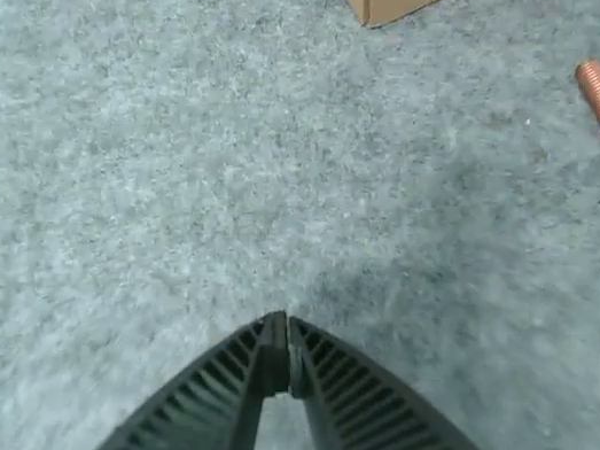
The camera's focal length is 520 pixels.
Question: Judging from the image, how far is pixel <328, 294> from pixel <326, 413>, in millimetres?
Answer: 91 millimetres

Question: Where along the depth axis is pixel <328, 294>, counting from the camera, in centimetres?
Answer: 18.0 centimetres

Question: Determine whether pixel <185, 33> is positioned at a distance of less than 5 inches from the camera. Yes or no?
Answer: No

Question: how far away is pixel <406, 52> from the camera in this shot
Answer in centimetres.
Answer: 21.9 centimetres

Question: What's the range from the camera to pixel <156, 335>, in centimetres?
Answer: 18.0 centimetres

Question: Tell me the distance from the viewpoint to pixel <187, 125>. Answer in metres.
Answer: 0.213 metres

